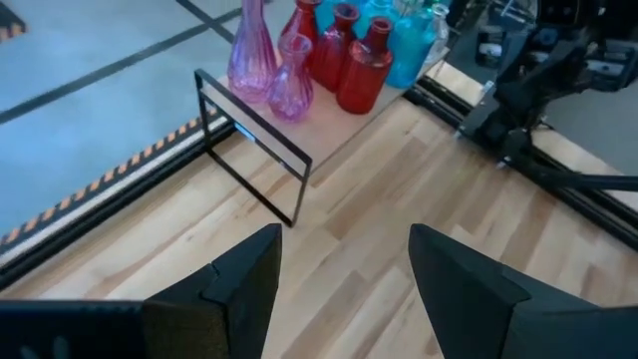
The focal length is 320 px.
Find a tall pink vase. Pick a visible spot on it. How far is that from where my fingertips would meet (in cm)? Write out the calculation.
Where the fingertips would meet: at (351, 238), depth ~ 11.0 cm
Tall pink vase: at (253, 63), depth ~ 40.9 cm
Ahead = object depth - fingertip depth = 40.9 - 11.0 = 29.9 cm
Right of the fingertips ~ -9.6 cm
Down from the fingertips ~ -17.0 cm
Total distance = sqrt(ahead**2 + right**2 + down**2) = sqrt(29.9**2 + (-9.6)**2 + (-17.0)**2) = 35.7 cm
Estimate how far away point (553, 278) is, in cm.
54.5
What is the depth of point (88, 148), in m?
1.481
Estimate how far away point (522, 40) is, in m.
0.421
